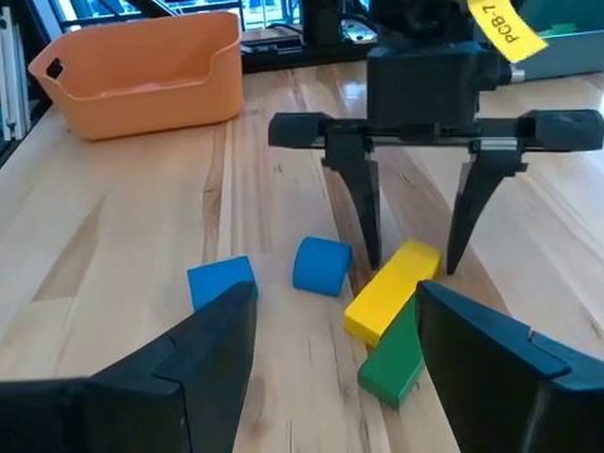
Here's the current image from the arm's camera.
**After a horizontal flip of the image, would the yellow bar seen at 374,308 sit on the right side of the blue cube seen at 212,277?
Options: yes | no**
no

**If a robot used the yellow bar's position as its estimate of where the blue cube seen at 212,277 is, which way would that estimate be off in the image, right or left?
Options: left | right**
right

